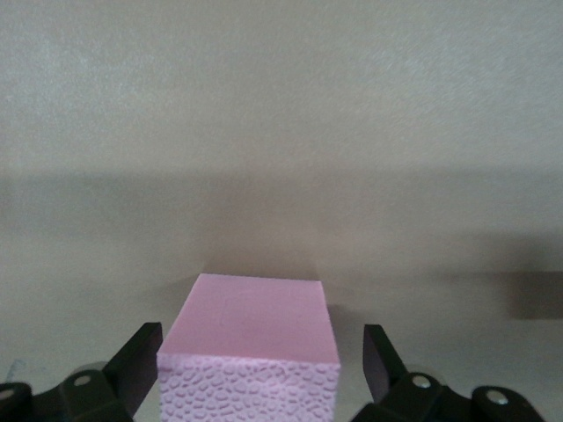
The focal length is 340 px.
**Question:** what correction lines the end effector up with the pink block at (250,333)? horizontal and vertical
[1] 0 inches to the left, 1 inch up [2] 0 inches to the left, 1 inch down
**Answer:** 1

